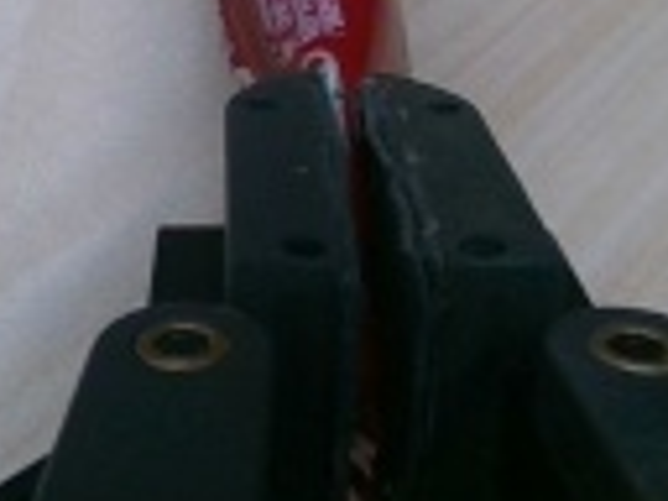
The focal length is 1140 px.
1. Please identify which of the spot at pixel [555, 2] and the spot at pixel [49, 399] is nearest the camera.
spot at pixel [49, 399]
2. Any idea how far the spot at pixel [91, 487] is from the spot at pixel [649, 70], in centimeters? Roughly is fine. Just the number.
11
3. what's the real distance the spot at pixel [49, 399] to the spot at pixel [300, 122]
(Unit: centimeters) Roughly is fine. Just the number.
5
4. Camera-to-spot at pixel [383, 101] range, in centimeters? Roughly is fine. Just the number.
10
